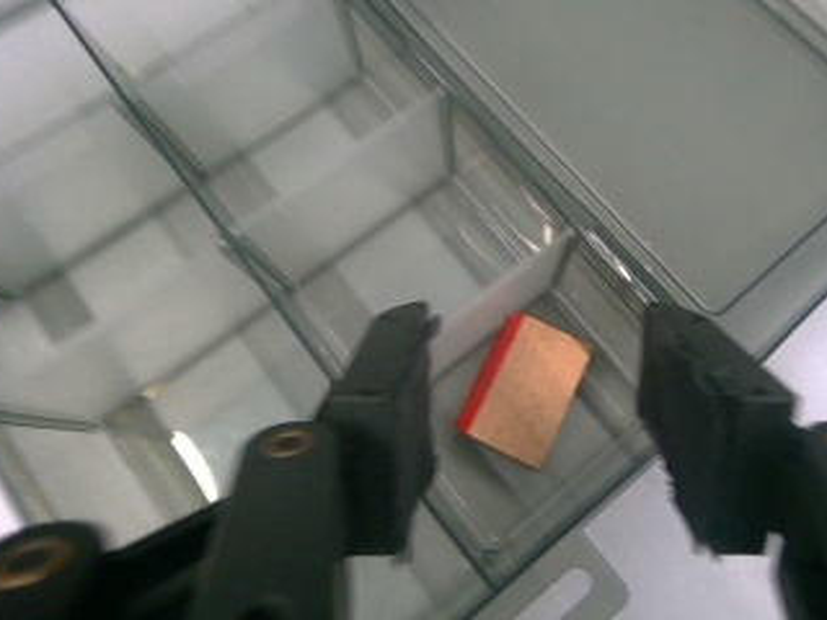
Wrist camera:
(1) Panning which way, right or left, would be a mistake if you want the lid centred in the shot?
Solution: Left.
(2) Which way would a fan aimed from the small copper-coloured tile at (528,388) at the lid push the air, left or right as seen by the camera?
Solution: Right.
